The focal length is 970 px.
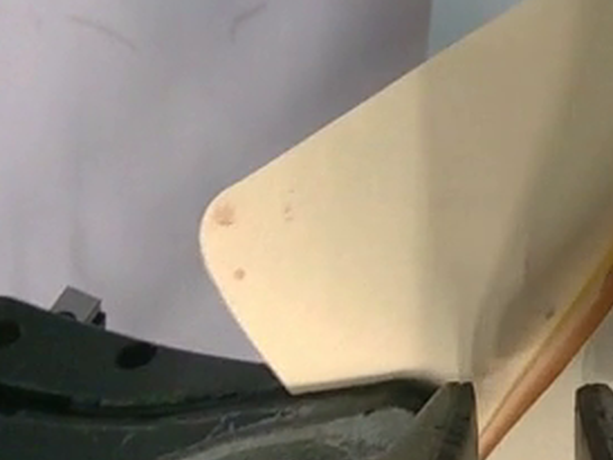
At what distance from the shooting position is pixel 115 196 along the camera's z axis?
2.327 ft

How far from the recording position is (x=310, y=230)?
14.6 cm

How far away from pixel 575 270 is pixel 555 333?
0.043 ft

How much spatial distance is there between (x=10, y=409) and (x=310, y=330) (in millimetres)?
90

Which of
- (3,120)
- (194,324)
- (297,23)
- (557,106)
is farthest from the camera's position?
(194,324)

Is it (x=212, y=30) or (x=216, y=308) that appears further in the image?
(x=216, y=308)

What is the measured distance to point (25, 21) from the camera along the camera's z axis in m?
0.645

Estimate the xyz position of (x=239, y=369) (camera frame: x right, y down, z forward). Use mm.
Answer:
(-12, 27, 194)

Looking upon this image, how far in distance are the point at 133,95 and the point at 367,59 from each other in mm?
174

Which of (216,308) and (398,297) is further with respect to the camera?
(216,308)

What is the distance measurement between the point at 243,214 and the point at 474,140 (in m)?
0.036

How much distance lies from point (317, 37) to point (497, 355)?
1.957ft

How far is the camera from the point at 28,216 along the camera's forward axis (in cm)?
69.1

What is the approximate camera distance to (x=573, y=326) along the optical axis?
14.7 cm

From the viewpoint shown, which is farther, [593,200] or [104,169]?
[104,169]

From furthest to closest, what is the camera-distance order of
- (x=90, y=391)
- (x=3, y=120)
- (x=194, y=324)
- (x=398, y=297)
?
1. (x=194, y=324)
2. (x=3, y=120)
3. (x=90, y=391)
4. (x=398, y=297)

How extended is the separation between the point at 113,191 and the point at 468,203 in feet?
1.940

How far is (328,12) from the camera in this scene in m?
0.723

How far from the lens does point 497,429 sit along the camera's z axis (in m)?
0.161

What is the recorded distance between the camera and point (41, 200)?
2.265ft

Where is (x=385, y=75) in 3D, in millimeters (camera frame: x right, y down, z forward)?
(63, -120, 761)

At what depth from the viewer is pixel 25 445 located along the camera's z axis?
20.6cm

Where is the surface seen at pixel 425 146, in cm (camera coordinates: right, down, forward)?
(1.7, -1.1, 13.4)
